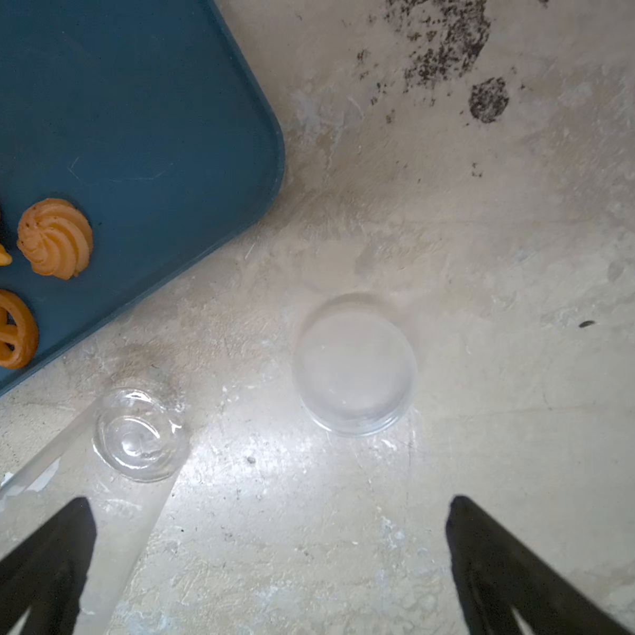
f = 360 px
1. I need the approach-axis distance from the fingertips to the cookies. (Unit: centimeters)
12.5
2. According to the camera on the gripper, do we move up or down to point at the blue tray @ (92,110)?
up
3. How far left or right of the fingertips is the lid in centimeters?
right 4.8
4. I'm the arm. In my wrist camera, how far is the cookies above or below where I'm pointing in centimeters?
up 3.6
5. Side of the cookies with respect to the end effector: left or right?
left
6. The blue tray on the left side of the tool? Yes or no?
yes
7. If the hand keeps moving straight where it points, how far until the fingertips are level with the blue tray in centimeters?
15.4
